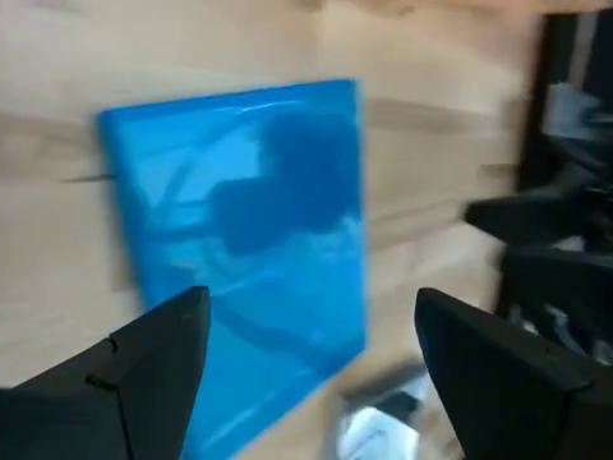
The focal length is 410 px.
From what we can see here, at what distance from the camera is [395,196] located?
0.949ft

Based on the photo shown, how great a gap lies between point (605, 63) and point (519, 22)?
197 mm

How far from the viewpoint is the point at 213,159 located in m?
0.173

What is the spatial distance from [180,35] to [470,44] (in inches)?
9.92

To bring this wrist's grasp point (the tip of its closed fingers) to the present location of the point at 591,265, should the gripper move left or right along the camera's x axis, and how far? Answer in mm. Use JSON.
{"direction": "right", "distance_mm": 126}

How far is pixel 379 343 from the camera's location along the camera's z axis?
31.3cm

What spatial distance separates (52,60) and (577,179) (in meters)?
0.275

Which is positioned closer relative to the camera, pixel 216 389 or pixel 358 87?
pixel 216 389

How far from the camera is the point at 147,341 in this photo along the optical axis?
0.071 metres

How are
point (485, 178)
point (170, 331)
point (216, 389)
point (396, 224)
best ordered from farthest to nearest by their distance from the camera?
point (485, 178)
point (396, 224)
point (216, 389)
point (170, 331)

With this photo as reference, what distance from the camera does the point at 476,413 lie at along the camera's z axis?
0.082m

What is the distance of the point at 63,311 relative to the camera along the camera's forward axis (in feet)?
0.469

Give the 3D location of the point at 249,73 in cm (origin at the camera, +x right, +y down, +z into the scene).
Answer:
(-2.5, -6.9, 18.3)

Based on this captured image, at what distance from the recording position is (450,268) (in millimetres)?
380

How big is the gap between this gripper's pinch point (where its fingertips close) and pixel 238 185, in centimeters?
9.2

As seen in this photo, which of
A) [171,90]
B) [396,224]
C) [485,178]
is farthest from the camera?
[485,178]

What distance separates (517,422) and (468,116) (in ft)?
1.042

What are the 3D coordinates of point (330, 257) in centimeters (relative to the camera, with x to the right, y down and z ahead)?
(1.3, 1.6, 24.4)

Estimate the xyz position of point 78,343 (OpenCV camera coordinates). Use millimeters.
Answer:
(-86, 43, 149)

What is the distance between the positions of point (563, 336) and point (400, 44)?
0.357 meters

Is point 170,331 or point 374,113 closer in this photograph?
point 170,331

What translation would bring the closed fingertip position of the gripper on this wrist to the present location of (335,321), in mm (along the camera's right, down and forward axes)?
(15, 37, 149)

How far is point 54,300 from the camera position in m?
0.140

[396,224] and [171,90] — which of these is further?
[396,224]

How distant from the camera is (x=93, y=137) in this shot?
140 millimetres

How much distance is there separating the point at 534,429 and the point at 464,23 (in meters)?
0.317

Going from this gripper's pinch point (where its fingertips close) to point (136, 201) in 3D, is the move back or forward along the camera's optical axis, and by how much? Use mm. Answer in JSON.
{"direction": "forward", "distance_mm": 43}
